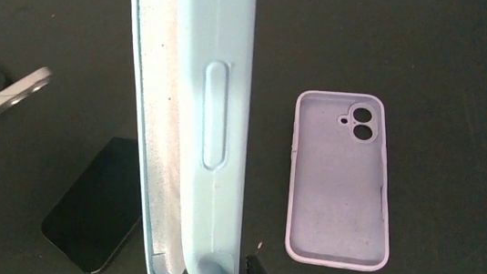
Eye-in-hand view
<question>Before I pick it up, is the lilac case wider than 4 cm?</question>
<answer>Yes</answer>
<question>Work out how far the lilac case is from the camera's viewpoint. I need it in cm.</question>
<answer>About 28 cm</answer>
